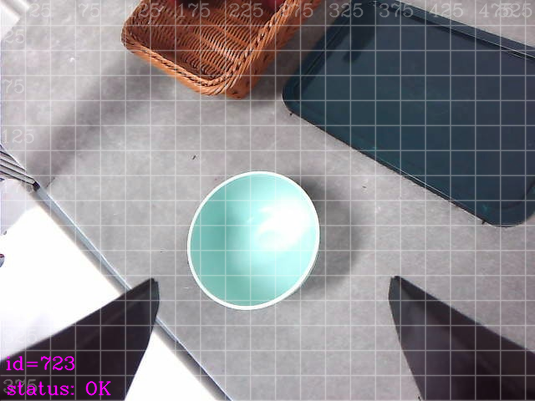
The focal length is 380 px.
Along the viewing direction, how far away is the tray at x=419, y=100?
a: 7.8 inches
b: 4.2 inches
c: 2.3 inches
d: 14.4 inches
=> d
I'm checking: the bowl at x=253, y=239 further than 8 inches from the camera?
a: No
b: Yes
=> b
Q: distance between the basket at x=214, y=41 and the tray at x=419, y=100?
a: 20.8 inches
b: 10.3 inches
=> b
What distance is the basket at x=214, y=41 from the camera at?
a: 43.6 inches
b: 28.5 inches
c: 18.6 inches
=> c
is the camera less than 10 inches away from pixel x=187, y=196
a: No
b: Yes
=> a
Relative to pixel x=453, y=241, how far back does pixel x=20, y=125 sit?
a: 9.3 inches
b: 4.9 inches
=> a
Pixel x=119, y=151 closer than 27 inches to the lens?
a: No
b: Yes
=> b
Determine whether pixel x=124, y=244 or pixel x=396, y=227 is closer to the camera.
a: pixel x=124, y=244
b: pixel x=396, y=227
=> b
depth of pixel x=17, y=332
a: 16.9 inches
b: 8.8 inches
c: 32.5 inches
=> a
